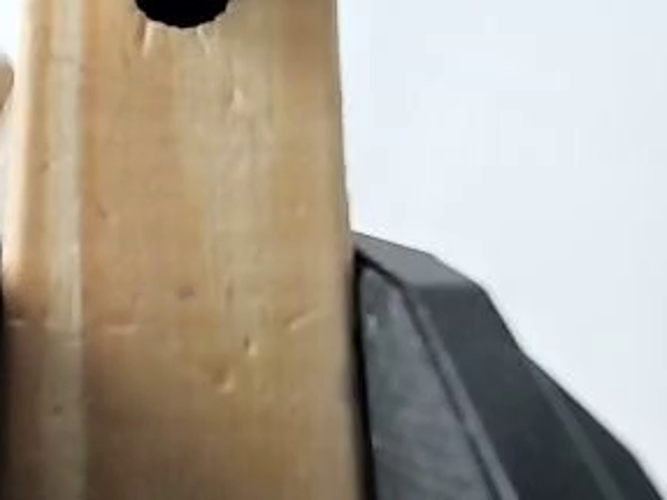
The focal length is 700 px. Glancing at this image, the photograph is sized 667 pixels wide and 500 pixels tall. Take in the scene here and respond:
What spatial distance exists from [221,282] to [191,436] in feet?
0.056

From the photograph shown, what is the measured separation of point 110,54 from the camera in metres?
0.082

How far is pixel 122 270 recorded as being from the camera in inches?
3.06

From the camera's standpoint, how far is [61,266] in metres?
0.077

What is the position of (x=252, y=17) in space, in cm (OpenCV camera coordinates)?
(-1.0, -2.9, 8.7)

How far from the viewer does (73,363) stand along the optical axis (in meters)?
0.076

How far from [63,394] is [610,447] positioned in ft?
0.173

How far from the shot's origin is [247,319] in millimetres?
80

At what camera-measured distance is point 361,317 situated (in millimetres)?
85

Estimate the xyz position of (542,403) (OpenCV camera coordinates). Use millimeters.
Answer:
(17, 13, 66)

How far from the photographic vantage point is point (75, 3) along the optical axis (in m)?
0.082

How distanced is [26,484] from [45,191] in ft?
0.106

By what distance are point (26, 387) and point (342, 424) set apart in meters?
0.035

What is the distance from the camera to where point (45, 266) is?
7.6 cm

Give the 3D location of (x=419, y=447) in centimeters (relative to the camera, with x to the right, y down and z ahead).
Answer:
(0.8, 1.9, 7.1)

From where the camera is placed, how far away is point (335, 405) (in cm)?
8.1

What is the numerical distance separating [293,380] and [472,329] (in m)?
0.021
